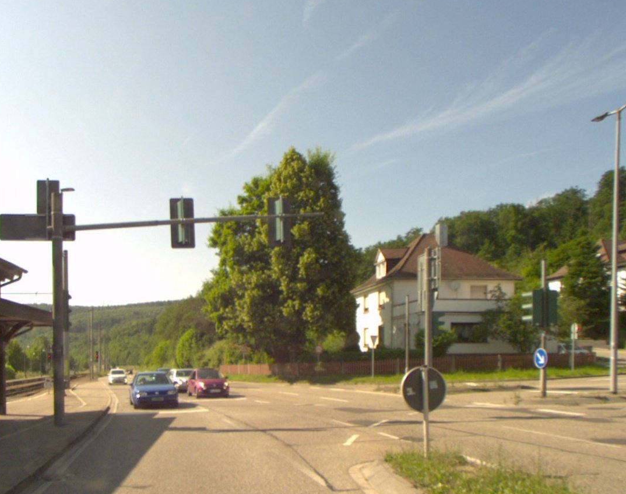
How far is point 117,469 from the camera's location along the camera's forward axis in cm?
764

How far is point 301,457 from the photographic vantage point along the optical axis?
8.54 meters

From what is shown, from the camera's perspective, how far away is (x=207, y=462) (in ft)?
26.9

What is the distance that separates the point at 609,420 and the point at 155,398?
13.4 m

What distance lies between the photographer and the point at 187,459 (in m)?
8.83

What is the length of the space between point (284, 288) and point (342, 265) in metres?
4.68

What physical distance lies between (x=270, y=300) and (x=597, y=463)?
3128cm

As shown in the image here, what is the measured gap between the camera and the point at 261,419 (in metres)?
14.7

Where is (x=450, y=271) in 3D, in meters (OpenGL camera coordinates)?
(10.55, -2.29, -46.97)

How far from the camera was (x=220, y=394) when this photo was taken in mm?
24429

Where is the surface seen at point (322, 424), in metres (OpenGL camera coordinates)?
(0.21, -4.45, -13.27)

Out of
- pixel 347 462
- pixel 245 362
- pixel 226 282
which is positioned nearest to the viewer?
pixel 347 462

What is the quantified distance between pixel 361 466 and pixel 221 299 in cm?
3378

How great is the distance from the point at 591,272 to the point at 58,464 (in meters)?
68.9

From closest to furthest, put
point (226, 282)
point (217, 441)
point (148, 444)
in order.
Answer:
point (148, 444) < point (217, 441) < point (226, 282)

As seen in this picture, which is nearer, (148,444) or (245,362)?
(148,444)

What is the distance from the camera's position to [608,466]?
798 centimetres

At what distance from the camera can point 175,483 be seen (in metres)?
6.95

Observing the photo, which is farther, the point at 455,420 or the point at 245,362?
the point at 245,362

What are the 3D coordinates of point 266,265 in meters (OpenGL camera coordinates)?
(-3.76, -1.36, -40.52)

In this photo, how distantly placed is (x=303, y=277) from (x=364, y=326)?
15309mm

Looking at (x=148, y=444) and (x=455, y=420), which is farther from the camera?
(x=455, y=420)

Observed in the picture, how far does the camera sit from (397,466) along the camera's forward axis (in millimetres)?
6752
